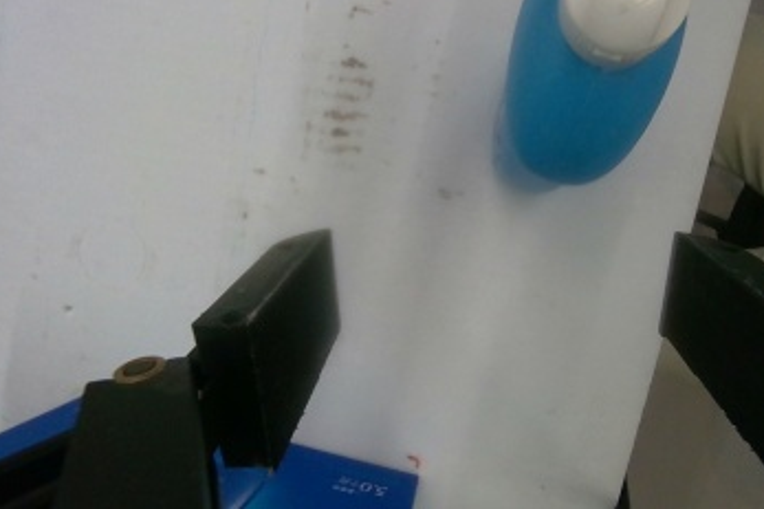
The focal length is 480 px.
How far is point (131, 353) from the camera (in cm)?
33.7
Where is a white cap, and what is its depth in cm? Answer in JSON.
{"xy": [624, 16], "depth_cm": 11.9}
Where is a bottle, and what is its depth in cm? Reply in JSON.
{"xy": [597, 40], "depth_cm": 12.4}
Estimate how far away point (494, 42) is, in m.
0.305
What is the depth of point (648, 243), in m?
0.313
